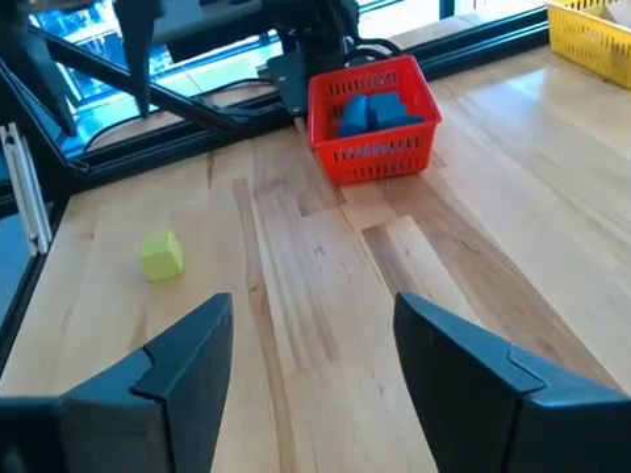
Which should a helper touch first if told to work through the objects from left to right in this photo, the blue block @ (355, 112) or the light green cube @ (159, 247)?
The light green cube

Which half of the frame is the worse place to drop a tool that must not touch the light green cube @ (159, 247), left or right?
Left

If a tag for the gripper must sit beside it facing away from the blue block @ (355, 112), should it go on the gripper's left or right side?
Left

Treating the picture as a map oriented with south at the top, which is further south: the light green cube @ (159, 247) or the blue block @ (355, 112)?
The blue block

